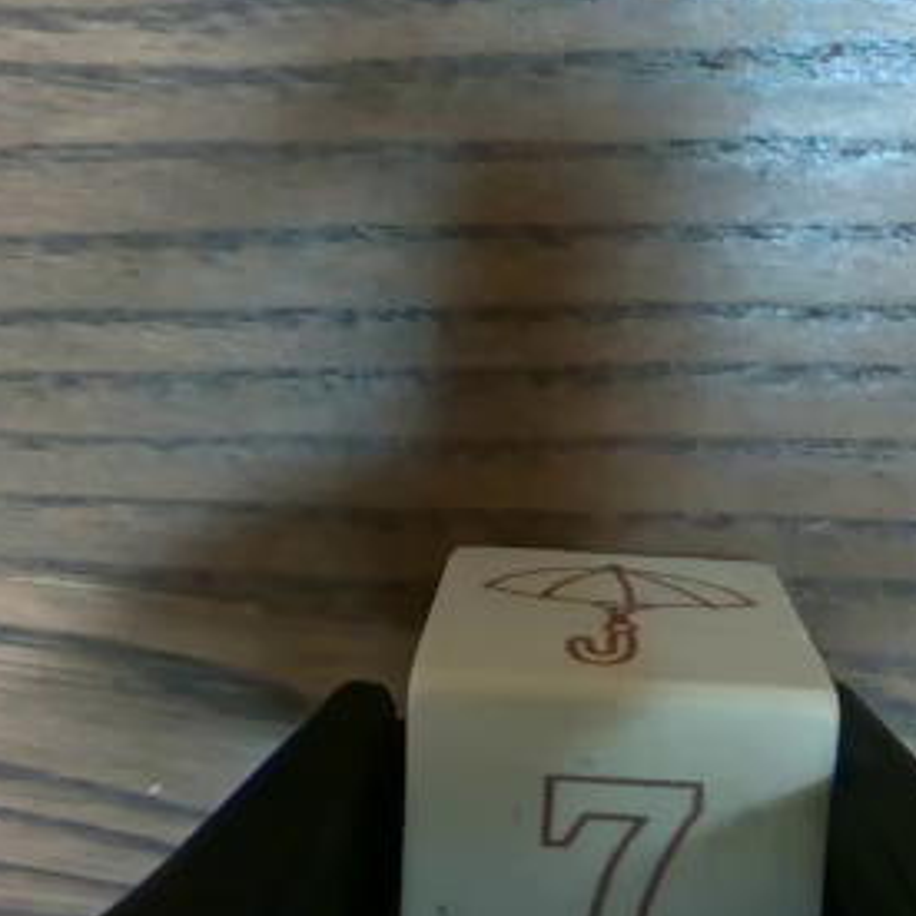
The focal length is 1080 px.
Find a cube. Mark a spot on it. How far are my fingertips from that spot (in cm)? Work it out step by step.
Where the fingertips would meet: pixel (556, 746), depth ~ 9.5 cm
Cube: pixel (618, 682), depth ~ 7.7 cm
Ahead = object depth - fingertip depth = 7.7 - 9.5 = -1.8 cm
Right of the fingertips ~ 0.5 cm
Down from the fingertips ~ -1.1 cm
Distance = sqrt(ahead**2 + right**2 + down**2) = sqrt((-1.8)**2 + 0.5**2 + (-1.1)**2) = 2.2 cm
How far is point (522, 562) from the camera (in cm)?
9.9
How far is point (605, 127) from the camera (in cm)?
9.9
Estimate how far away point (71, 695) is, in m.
0.107
